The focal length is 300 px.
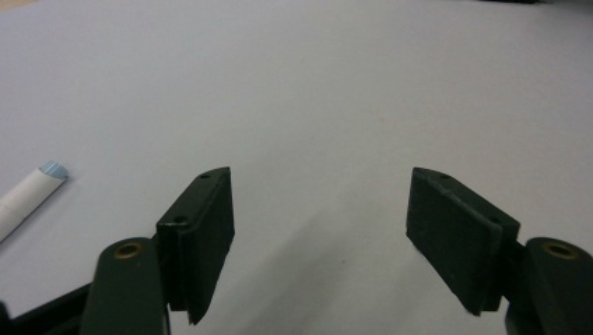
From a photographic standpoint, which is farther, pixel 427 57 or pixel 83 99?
pixel 427 57

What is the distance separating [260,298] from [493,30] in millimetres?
278

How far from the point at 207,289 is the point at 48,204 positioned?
0.129 m

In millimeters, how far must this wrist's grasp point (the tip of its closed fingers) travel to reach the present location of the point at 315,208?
39

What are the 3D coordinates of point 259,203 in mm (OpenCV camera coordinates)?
(-19, 18, 152)

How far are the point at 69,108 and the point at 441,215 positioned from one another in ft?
0.730

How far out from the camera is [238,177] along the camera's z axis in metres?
0.161

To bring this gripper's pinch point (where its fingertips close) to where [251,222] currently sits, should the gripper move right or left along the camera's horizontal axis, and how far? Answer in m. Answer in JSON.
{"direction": "left", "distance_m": 0.031}

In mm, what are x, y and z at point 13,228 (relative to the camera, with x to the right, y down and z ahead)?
(-131, 28, 139)

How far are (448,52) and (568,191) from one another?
13.0 cm

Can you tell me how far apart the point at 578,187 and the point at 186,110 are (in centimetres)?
22.5

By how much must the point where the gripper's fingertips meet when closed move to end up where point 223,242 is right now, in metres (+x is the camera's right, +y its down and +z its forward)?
(-0.030, 0.014, -0.028)

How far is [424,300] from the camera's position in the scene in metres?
0.124

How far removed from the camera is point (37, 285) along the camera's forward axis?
127mm

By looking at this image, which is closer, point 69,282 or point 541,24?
point 69,282

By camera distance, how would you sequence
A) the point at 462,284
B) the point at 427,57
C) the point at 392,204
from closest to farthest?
1. the point at 462,284
2. the point at 392,204
3. the point at 427,57

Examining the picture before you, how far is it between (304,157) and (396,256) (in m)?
0.070

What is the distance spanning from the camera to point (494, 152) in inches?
6.78

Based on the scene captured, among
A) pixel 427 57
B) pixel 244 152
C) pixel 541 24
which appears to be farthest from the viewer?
pixel 541 24

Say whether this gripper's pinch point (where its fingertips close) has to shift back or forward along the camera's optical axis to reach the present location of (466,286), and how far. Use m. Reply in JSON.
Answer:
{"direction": "back", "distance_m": 0.039}

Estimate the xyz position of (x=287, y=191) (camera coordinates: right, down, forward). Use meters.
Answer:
(-0.005, 0.012, 0.156)

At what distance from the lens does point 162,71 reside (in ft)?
0.712

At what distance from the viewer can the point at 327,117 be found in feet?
0.619

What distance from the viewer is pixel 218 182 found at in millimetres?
87

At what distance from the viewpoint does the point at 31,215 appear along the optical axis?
147mm

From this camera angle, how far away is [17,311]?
4.73 inches

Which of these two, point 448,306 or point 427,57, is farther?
point 427,57
